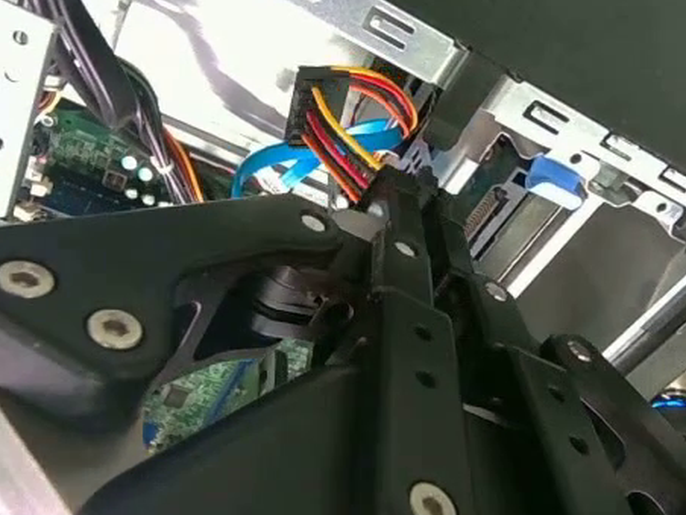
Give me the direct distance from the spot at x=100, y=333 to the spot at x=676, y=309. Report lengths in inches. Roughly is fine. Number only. 7
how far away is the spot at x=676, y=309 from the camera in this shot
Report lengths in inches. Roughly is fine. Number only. 8
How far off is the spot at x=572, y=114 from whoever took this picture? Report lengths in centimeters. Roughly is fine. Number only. 15
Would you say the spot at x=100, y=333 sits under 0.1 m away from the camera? yes
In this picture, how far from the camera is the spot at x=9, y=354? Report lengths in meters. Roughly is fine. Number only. 0.07
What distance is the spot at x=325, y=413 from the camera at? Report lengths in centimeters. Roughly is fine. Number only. 8
